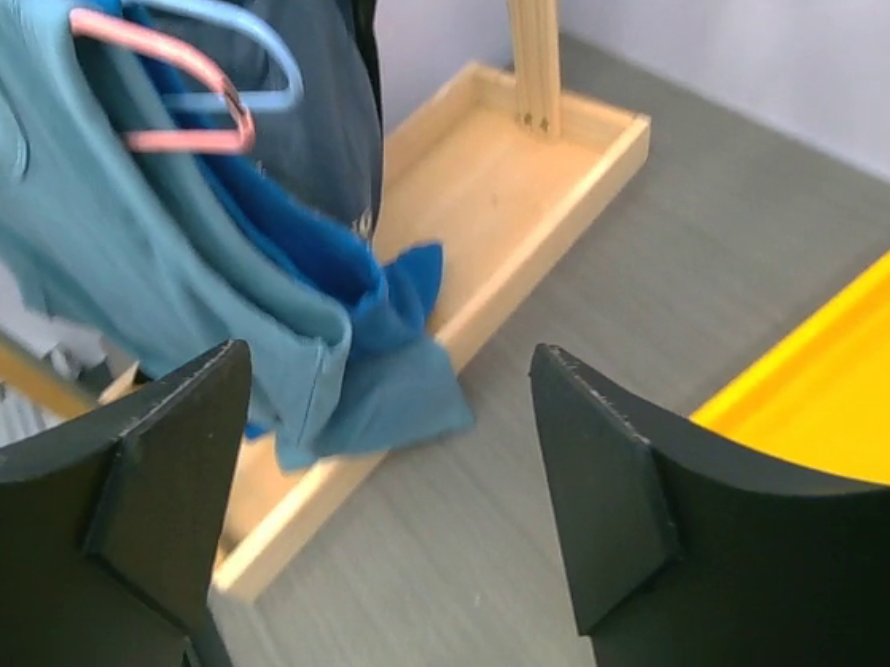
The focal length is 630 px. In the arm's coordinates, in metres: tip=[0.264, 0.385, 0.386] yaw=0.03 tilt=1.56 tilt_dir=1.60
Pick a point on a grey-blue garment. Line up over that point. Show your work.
Grey-blue garment: at (69, 209)
Going straight down, the gripper lands at: (531, 641)
Error right in the picture ≈ -0.176 m
Error up in the picture ≈ 0.140 m
Picture right, in the arm's axes = (cos(yaw), sin(yaw)) = (cos(0.03), sin(0.03)) = (1.000, 0.030)
Picture up, in the arm's axes = (-sin(yaw), cos(yaw)) = (-0.030, 1.000)
Move = error right * picture right + error up * picture up = -0.176 * (1.000, 0.030) + 0.140 * (-0.030, 1.000) = (-0.180, 0.135) m
Goal = tip + move = (0.264, 0.385) + (-0.180, 0.135) = (0.084, 0.520) m
Distance to move = sqrt((-0.180)^2 + 0.135^2) = 0.225 m
Already lined up (within 0.02 m)? 0.225 >= 0.02, so no
